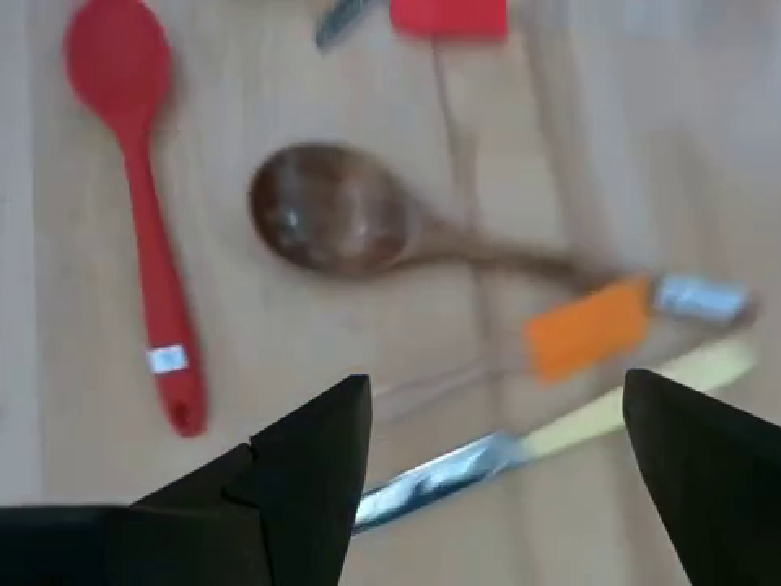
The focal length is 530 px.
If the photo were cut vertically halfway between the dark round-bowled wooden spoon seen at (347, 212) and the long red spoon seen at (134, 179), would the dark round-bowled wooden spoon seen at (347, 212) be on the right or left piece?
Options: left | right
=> right
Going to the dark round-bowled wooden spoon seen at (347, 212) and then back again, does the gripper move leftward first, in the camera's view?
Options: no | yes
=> yes
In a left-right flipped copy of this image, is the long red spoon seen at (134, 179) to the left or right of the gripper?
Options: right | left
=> right
